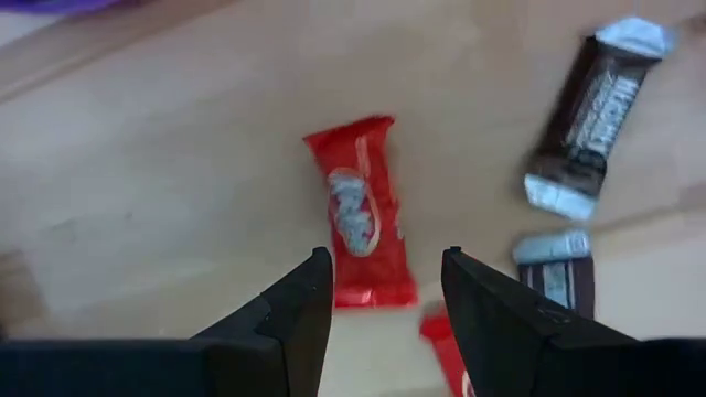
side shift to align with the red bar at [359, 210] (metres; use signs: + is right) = -0.01
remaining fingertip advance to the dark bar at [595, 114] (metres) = 0.05
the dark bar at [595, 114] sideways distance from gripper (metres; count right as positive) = 0.08
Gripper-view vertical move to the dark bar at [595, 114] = up
